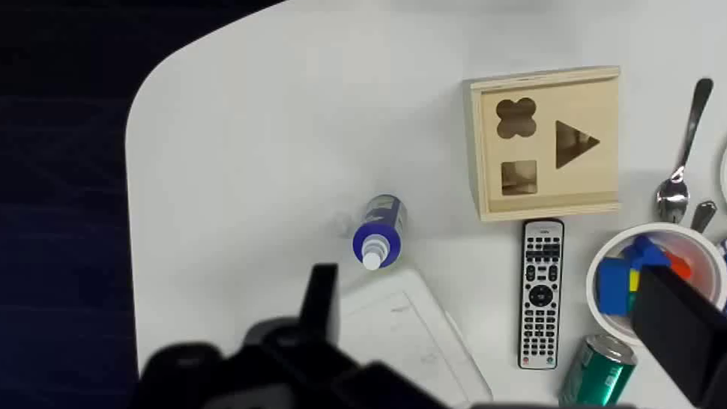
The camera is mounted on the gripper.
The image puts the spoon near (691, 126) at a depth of sixty-four centimetres.
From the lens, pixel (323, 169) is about seventy-one centimetres away.
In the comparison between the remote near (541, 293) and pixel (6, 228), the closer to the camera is the remote near (541, 293).
